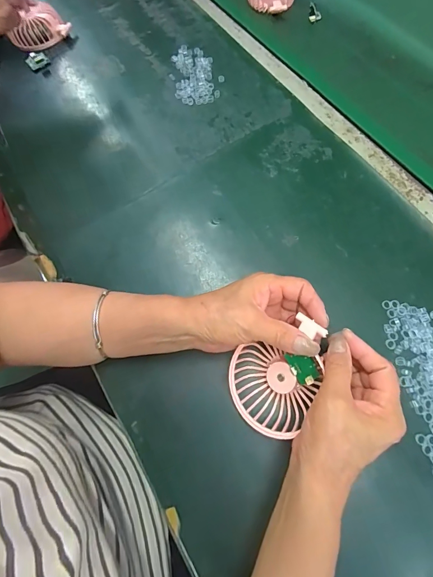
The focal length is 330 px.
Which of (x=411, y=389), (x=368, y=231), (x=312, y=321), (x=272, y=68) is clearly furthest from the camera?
(x=272, y=68)

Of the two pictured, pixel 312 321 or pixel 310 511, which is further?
pixel 312 321

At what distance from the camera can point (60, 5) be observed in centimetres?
55.4

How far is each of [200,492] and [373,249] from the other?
29.5cm

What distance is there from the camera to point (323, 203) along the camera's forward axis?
37.4 centimetres

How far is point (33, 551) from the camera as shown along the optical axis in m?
0.23

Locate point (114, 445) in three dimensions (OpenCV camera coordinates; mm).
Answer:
(-114, 174, 438)

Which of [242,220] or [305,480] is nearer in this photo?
[305,480]

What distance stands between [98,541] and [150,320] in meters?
0.15

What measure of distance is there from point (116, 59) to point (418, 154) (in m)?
0.51

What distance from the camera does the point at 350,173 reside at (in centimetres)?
38.2

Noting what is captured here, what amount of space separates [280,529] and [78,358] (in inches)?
8.49

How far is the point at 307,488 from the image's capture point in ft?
0.81

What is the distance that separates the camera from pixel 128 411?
1.167ft

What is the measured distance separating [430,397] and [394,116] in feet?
1.36

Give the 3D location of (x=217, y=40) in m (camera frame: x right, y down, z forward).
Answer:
(0.004, -0.418, 0.477)

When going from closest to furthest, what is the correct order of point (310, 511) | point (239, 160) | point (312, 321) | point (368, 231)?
1. point (310, 511)
2. point (312, 321)
3. point (368, 231)
4. point (239, 160)

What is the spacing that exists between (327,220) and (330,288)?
3.18 inches

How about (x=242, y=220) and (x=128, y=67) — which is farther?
(x=128, y=67)

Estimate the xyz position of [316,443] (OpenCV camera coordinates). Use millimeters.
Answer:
(74, 103, 246)

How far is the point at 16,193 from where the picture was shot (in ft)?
1.44

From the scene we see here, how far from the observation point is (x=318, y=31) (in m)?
0.49

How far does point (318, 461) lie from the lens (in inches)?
9.63
